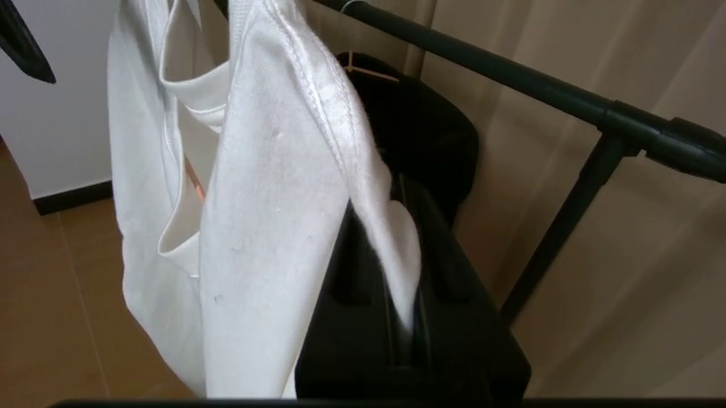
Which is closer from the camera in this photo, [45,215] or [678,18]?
[678,18]

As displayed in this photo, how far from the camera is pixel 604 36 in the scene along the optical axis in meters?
0.525

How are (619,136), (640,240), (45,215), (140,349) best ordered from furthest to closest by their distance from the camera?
(45,215), (140,349), (640,240), (619,136)

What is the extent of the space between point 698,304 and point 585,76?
1.252ft

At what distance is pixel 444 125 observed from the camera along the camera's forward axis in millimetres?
598

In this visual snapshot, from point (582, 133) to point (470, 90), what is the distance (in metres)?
0.224

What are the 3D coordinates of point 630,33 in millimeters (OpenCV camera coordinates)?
(373, -242, 500)

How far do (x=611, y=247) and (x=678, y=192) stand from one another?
5.36 inches

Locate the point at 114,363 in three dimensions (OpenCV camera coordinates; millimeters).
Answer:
(-768, 485, 1111)

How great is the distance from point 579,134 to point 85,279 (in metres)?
1.589

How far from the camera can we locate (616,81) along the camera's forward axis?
0.530 meters

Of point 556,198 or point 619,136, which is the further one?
point 556,198

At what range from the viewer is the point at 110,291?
1.292m

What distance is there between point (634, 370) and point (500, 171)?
1.407 ft

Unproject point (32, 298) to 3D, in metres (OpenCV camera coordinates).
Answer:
(-1.115, 0.311, 1.210)

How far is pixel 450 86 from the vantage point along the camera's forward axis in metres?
0.751

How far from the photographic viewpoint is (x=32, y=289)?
123.2 centimetres

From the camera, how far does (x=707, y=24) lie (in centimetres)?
43.5

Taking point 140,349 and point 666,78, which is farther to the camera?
point 140,349

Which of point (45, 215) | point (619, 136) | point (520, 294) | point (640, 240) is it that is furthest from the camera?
point (45, 215)

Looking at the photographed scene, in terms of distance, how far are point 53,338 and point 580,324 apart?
148.4cm

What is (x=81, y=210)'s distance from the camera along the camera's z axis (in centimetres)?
154.7

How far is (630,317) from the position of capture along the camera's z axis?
2.045 ft
